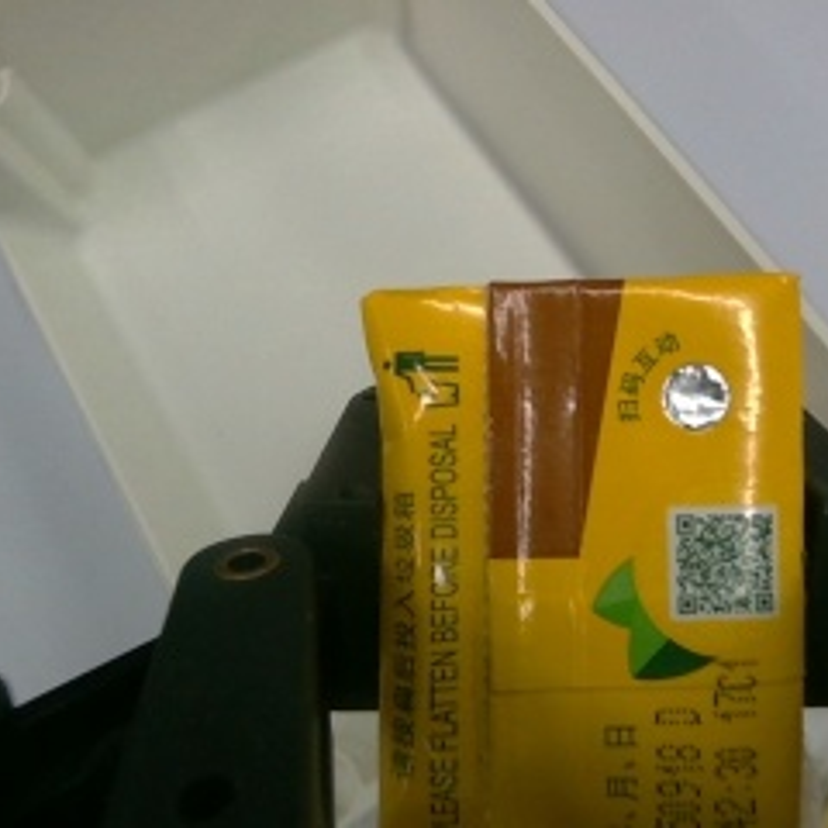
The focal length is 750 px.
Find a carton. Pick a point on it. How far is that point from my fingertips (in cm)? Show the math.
Where the fingertips would meet: at (582, 457), depth ≈ 11.2 cm
Carton: at (588, 519), depth ≈ 7.4 cm
Forward = object depth − fingertip depth = 7.4 − 11.2 = -3.8 cm
Right of the fingertips ≈ -0.2 cm
Down from the fingertips ≈ 0.4 cm
Straight-line distance = √(forward² + right² + down²) = √((-3.8)² + (-0.2)² + 0.4²) = 3.8 cm
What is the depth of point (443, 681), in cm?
7.5
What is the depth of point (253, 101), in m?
0.335
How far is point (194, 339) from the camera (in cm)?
29.9
